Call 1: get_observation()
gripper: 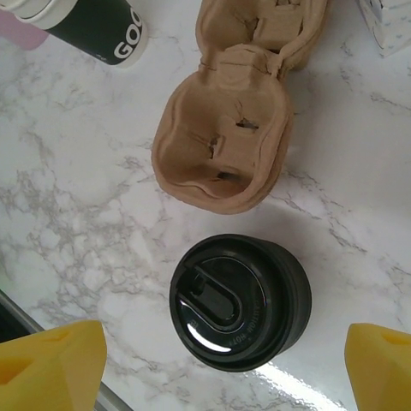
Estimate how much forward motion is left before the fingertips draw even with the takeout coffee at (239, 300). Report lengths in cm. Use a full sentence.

The axial distance from the jaws to the takeout coffee at (239, 300) is 9.4 cm.

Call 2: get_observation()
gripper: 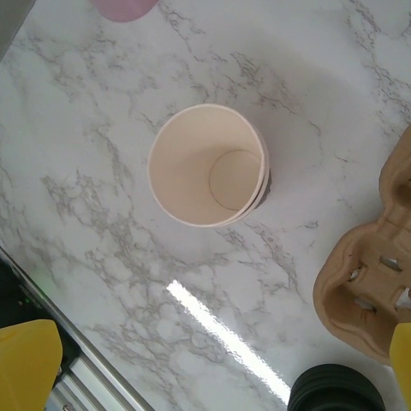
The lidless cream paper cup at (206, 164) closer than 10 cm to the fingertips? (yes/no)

no

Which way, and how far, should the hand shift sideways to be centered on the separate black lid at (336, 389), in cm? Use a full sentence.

The side-to-side move that centers the gripper on the separate black lid at (336, 389) is 9.6 cm right.

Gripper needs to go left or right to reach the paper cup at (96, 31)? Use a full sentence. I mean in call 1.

The side of the gripper that the paper cup at (96, 31) is on is the left.

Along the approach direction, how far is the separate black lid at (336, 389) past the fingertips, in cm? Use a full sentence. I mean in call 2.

Along where the gripper points, the separation between its tips and the separate black lid at (336, 389) is 12.8 cm.

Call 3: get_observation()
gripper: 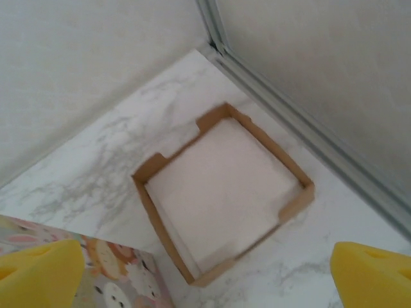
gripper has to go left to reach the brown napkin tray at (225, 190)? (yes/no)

no

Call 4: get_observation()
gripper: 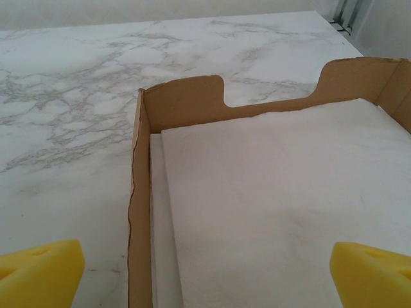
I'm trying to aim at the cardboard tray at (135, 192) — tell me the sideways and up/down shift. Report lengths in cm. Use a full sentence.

The alignment correction needed for the cardboard tray at (135, 192) in the gripper frame is 3.6 cm left and 0.3 cm up.

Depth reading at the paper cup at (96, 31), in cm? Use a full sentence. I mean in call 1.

Seen from the camera, the paper cup at (96, 31) lies at a depth of 32.8 cm.

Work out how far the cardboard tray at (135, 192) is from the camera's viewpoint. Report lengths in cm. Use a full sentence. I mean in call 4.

The camera depth at the cardboard tray at (135, 192) is 12.6 cm.

